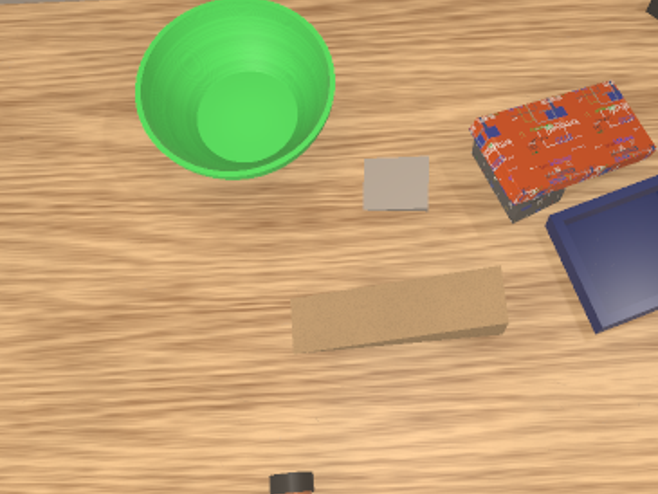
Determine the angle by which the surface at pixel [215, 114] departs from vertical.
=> 90°.
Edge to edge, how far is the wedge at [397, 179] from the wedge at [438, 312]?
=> 60 mm.
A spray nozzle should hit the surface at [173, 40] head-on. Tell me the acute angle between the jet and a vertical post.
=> 72°.
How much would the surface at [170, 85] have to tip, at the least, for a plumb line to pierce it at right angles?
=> 59°.
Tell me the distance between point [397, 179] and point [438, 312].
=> 119 mm.
